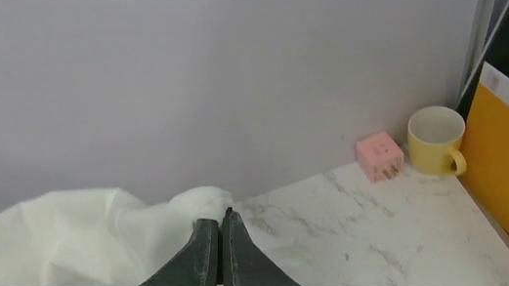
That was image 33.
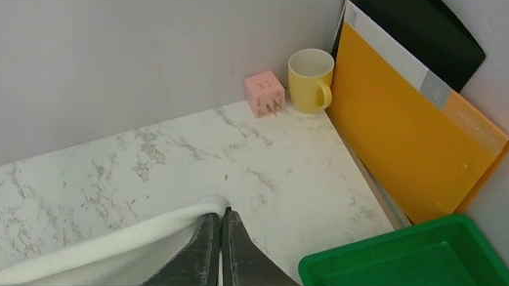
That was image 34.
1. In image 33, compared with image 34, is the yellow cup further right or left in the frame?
right
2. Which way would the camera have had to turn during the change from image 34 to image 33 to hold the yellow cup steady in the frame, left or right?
right
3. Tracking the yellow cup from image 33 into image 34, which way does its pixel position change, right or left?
left
